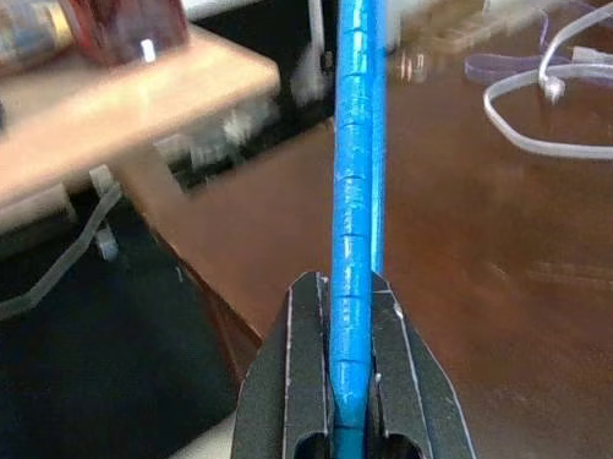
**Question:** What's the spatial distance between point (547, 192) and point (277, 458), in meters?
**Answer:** Straight line: 0.346 m.

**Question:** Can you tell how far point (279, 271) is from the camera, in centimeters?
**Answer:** Approximately 33.6 cm.

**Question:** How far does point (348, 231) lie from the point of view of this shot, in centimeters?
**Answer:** Roughly 8.4 cm.

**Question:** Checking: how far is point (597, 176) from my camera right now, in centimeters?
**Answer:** Point (597, 176) sits about 36.3 cm away.

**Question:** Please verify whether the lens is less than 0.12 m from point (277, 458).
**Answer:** Yes.

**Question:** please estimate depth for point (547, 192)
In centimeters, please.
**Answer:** Roughly 35.9 cm.

